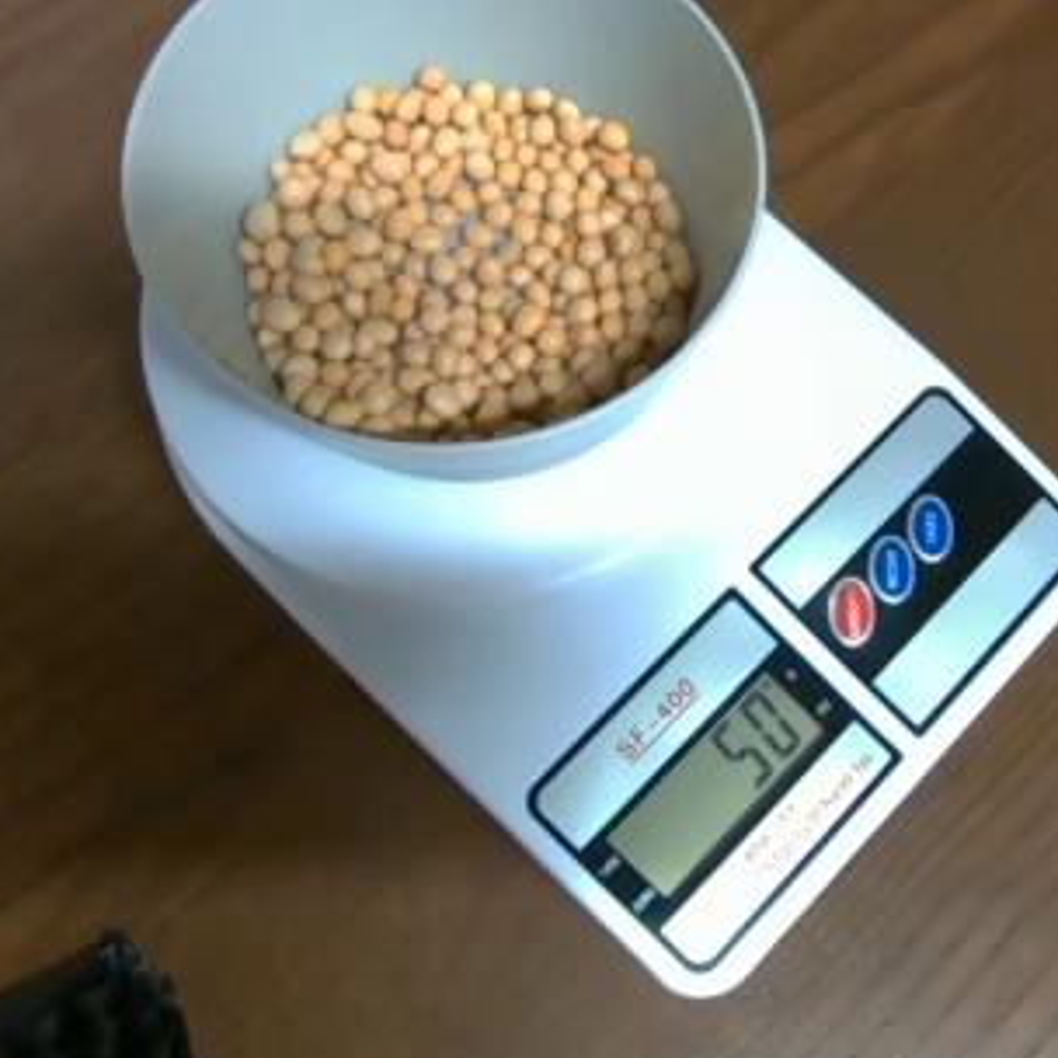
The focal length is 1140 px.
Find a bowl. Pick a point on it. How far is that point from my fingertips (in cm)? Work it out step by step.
Where the fingertips would meet: pixel (688, 1025), depth ≈ 9.5 cm
Bowl: pixel (259, 64), depth ≈ 22.8 cm
Forward = object depth - fingertip depth = 22.8 - 9.5 = 13.3 cm
Right of the fingertips ≈ -8.9 cm
Down from the fingertips ≈ -14.8 cm
Total distance = √(forward² + right² + down²) = √(13.3² + (-8.9)² + (-14.8)²) = 21.8 cm
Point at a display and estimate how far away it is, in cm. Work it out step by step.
Position in the image: (763, 732)
Edge pixels: (634, 869), (795, 700)
Size in the image = √((795 - 634)² + (869 - 700)²) = 233 px
True size ≈ 5.2 cm
Depth = focal length × true size / size in the image = 1140 × 5.2 / 233 = 25.4 cm
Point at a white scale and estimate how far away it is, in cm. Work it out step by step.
Position in the image: (694, 628)
Edge pixels: (380, 705), (819, 258)
Size in the image = √((819 - 380)² + (705 - 258)²) = 627 px
True size ≈ 15.2 cm
Depth = focal length × true size / size in the image = 1140 × 15.2 / 627 = 27.6 cm
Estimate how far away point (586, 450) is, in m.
0.223
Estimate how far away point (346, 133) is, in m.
0.250
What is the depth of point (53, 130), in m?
0.300
